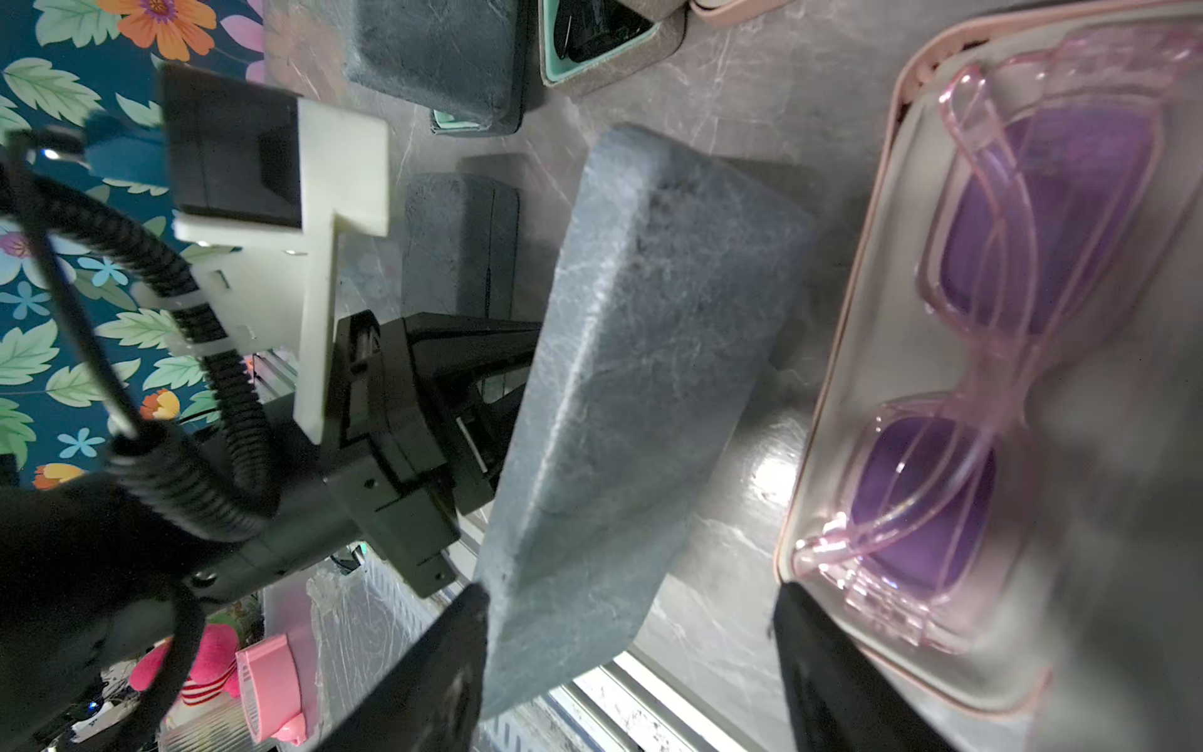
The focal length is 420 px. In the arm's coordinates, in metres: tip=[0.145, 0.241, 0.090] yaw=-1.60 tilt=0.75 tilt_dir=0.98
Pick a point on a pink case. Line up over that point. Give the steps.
Pink case: at (911, 365)
Going straight down, the gripper lands at: (754, 495)
Offset right in the image ≈ 0.048 m
Offset up in the image ≈ 0.049 m
Image right, in the arm's axes = (cos(yaw), sin(yaw)) = (cos(-1.60), sin(-1.60)) = (-0.029, -1.000)
Image up, in the arm's axes = (-sin(yaw), cos(yaw)) = (1.000, -0.029)
Move = offset right × image right + offset up × image up = 0.048 × (-0.029, -1.000) + 0.049 × (1.000, -0.029) = (0.048, -0.049) m
Goal = tip + move = (0.145, 0.241) + (0.048, -0.049) = (0.193, 0.192) m
Length of the move = √(0.048² + (-0.049)²) = 0.069 m
Lined up to begin with (within 0.02 m)? 0.069 ≥ 0.02, so no
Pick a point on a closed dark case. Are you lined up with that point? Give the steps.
Closed dark case: at (462, 247)
Going straight down, the gripper lands at: (754, 495)
Offset right in the image ≈ -0.138 m
Offset up in the image ≈ 0.096 m
Image right, in the arm's axes = (cos(yaw), sin(yaw)) = (cos(-1.60), sin(-1.60)) = (-0.029, -1.000)
Image up, in the arm's axes = (-sin(yaw), cos(yaw)) = (1.000, -0.029)
Move = offset right × image right + offset up × image up = -0.138 × (-0.029, -1.000) + 0.096 × (1.000, -0.029) = (0.100, 0.135) m
Goal = tip + move = (0.145, 0.241) + (0.100, 0.135) = (0.245, 0.376) m
Length of the move = √(0.100² + 0.135²) = 0.168 m
Lined up (within 0.02 m)? 0.168 ≥ 0.02, so no
